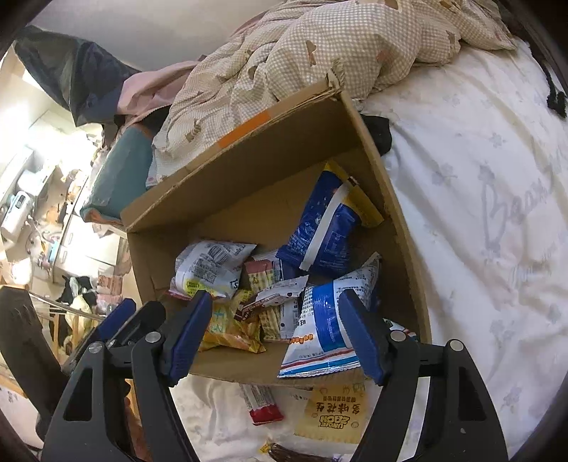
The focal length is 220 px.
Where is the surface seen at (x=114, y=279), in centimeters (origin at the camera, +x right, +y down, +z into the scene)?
(-171.4, 45.8, 183.6)

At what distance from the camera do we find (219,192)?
221mm

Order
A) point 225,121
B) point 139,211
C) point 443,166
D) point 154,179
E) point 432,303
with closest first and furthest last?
point 432,303 → point 443,166 → point 139,211 → point 225,121 → point 154,179

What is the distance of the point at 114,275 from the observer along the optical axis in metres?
1.865

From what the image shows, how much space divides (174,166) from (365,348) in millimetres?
653

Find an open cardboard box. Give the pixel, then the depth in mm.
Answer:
(400, 220), 101 mm

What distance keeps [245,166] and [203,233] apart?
152 millimetres

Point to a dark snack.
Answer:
(284, 454)

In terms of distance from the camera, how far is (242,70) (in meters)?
0.421

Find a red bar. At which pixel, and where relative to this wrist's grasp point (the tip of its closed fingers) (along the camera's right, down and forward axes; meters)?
(260,405), offset (-0.018, 0.165, 0.075)

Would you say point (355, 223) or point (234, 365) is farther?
point (234, 365)

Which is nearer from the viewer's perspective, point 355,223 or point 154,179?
point 355,223

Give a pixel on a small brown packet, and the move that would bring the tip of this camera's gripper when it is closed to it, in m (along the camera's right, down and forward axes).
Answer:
(273, 301), offset (-0.003, 0.025, 0.073)

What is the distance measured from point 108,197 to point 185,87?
39.2 centimetres

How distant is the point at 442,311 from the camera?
0.147m

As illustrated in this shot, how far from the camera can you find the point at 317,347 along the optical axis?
14.4 centimetres

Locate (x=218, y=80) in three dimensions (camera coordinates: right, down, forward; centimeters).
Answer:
(-15.2, -41.3, 46.1)

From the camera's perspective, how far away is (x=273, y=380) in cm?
14.9

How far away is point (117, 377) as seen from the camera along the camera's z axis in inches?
2.41

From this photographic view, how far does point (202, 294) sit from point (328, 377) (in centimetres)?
10.8

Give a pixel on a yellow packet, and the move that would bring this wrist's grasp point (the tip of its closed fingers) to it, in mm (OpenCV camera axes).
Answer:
(334, 412), offset (51, 119, 12)

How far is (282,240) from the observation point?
0.798 ft
